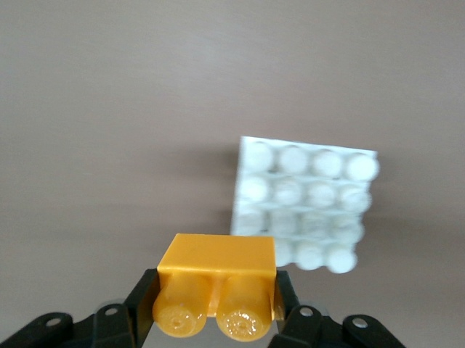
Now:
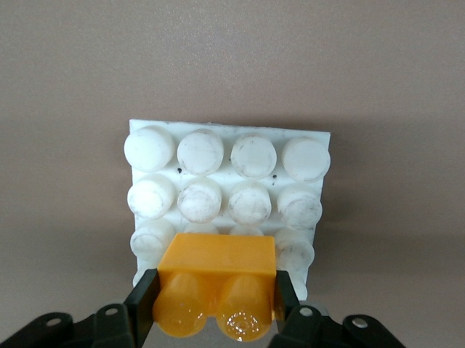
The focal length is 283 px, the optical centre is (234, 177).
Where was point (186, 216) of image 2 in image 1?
[279, 202]
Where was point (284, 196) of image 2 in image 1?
[344, 191]
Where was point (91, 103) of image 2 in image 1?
[219, 124]
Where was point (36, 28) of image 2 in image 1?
[193, 76]
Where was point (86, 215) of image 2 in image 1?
[201, 200]
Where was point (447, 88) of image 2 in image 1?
[452, 126]
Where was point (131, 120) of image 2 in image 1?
[243, 136]
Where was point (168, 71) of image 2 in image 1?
[273, 106]
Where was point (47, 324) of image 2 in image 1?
on the gripper
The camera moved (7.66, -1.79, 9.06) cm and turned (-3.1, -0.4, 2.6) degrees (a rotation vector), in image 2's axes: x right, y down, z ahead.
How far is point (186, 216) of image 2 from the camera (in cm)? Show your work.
Match in image 1: (279, 202)
Lens distortion: small
With the camera's turn undone = (279, 202) rotated by (3.1, 0.4, -2.6) degrees = (282, 185)
Parallax in x = 282 - 186 = 96 px
Pixels from centre = 282 - 234 = 48 px
Depth = (focal length * move right - pixels from centre * move ahead) / parallax = (283 * 7.66 - 48 * 9.06) / 96 = (2167.78 - 434.88) / 96 = 1732.9 / 96 = 18.1 cm
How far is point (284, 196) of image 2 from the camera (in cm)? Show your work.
Match in image 1: (344, 191)
Lens distortion: small
With the camera's turn undone = (344, 191) rotated by (3.1, 0.4, -2.6) degrees = (346, 171)
Parallax in x = 346 - 284 = 62 px
Pixels from centre = 346 - 234 = 112 px
Depth = (focal length * move right - pixels from centre * move ahead) / parallax = (283 * 7.66 - 112 * 9.06) / 62 = (2167.78 - 1014.72) / 62 = 1153.06 / 62 = 18.6 cm
